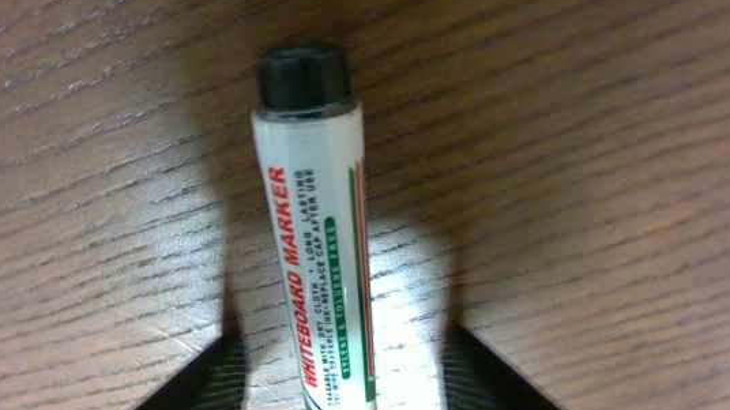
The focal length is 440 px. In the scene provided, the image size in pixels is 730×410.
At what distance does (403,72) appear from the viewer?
0.07 metres

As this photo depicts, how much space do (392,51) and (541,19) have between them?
2.3 centimetres

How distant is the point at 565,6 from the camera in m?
0.07

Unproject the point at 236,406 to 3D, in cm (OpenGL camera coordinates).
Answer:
(-2.6, -4.1, -8.7)

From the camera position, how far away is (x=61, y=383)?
9.9 centimetres

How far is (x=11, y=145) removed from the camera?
73mm

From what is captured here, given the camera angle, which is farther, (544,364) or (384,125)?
(544,364)

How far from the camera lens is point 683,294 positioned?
0.310 feet

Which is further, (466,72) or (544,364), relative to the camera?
(544,364)

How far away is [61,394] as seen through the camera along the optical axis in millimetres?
100

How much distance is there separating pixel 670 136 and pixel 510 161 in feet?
0.09

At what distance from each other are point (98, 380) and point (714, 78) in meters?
0.14

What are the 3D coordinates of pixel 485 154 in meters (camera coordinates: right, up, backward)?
(0.021, 0.009, -0.078)

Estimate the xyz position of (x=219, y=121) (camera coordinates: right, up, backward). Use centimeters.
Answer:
(-2.5, 1.4, -7.3)

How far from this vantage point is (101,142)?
0.07 metres

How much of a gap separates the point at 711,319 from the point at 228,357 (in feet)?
0.33

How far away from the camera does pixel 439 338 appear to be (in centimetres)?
9.7

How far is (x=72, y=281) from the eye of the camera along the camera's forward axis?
0.09 metres

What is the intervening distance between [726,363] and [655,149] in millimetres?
60

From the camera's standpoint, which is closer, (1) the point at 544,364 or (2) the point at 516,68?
(2) the point at 516,68

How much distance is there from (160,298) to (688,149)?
0.340ft
